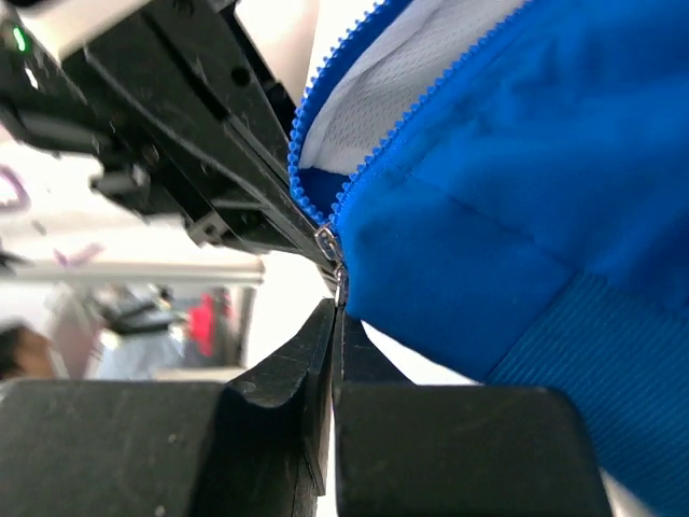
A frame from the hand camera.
Question: Camera distance of the slider seen at (326, 241)?
a. 586 millimetres b. 141 millimetres c. 288 millimetres
Answer: b

Question: So how far away from us is the spot at pixel (136, 63) in this picture?
a. 160 millimetres b. 229 millimetres c. 112 millimetres
Answer: a

Question: If you measured from the camera, would the spot at pixel (154, 153) or the spot at pixel (213, 120) be closer?
a. the spot at pixel (213, 120) b. the spot at pixel (154, 153)
Answer: a

Question: Which sits closer to the camera, the spot at pixel (42, 130) or the spot at pixel (194, 55), in this frame?
a. the spot at pixel (194, 55) b. the spot at pixel (42, 130)
Answer: a

Question: does the spot at pixel (226, 100) sit further than 300 millimetres away from the lens
a. Yes b. No
Answer: b

